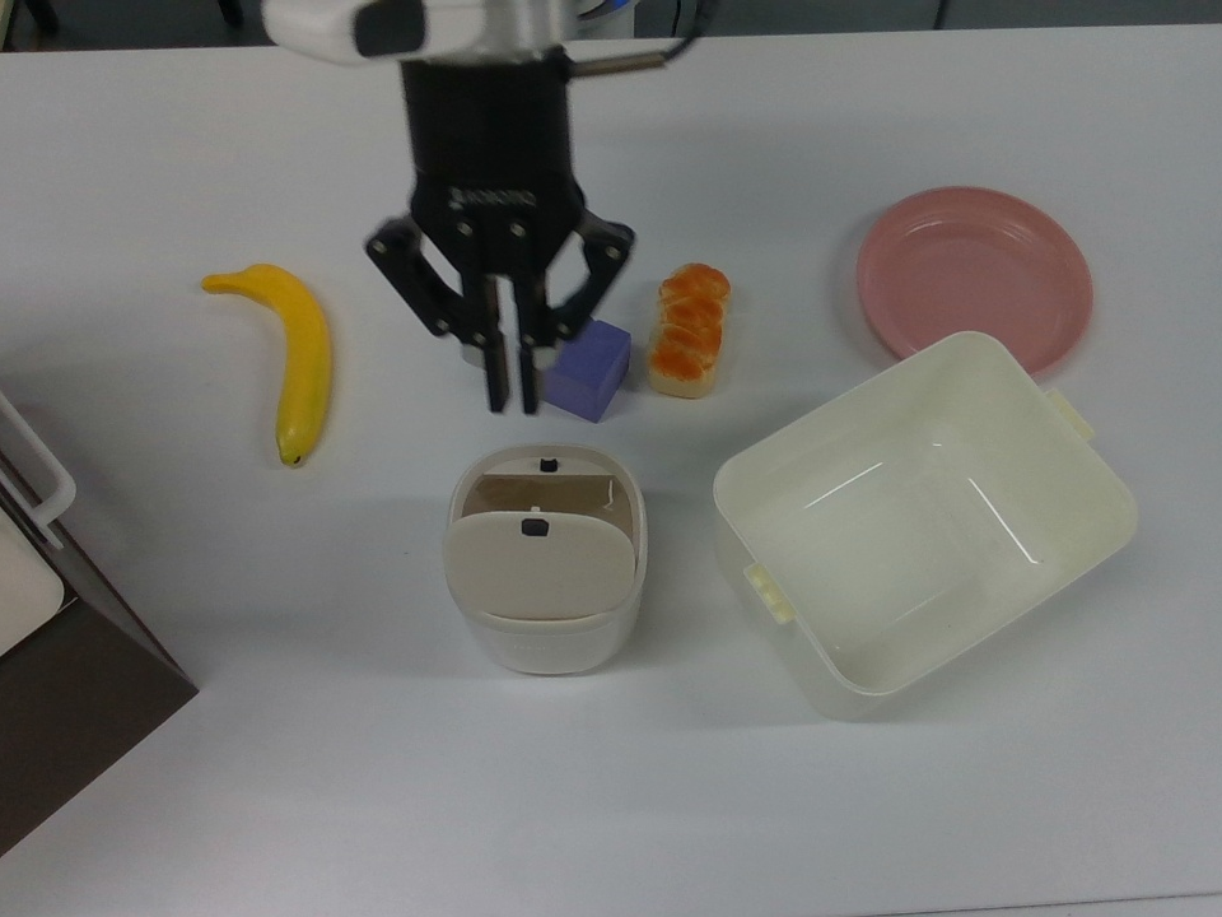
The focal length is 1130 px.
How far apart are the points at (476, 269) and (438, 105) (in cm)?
8.3
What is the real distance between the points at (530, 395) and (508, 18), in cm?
18.8
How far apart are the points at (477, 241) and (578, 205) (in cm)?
5.1
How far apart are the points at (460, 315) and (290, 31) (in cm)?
15.9
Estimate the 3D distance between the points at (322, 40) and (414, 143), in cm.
7.9
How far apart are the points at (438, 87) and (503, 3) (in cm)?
4.7
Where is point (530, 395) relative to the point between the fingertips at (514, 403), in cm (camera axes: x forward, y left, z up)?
-1.6, -1.0, 0.3
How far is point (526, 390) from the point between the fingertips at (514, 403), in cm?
2.0
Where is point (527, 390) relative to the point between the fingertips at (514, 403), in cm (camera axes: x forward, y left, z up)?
-1.7, -0.8, 0.6
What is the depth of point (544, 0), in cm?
47.1
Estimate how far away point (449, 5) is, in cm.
45.3
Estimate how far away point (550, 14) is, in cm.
47.6
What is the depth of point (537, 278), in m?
0.566
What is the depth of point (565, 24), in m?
0.486
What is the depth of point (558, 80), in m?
0.501
